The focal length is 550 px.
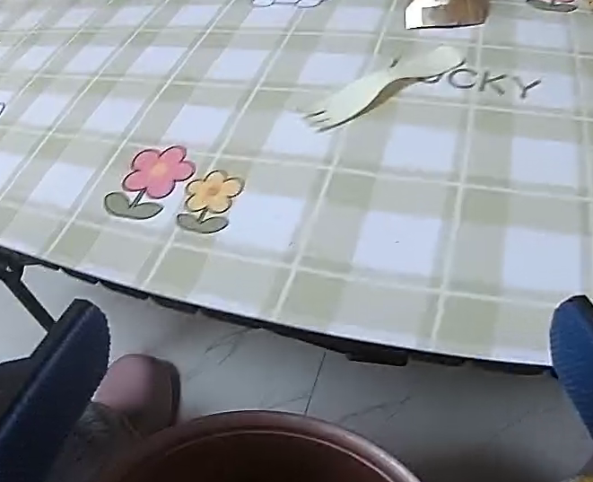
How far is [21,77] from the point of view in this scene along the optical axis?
396 mm

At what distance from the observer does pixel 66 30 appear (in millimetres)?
435

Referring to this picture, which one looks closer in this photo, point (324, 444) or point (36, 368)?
point (36, 368)

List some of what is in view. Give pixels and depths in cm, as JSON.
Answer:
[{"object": "table", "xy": [420, 223], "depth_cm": 25.0}, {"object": "fork", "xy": [351, 99], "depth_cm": 30.6}]

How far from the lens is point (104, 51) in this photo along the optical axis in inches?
15.56

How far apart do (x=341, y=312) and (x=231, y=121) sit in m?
0.14

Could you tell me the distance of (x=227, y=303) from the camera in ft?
0.79

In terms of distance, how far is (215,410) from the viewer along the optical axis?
2.389 feet

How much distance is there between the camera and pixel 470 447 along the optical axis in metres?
0.64

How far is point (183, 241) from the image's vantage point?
0.874 feet

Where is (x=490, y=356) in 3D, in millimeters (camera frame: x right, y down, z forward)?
(74, 47, 204)

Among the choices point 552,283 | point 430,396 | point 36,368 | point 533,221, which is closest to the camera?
point 36,368

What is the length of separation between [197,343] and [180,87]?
1.707 ft

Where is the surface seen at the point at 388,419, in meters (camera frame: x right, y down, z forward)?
(0.114, 0.234, 0.685)

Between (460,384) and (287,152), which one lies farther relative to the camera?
(460,384)

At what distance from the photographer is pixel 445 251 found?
0.24 meters

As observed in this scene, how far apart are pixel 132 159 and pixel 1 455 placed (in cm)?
25.7

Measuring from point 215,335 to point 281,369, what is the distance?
11.5cm
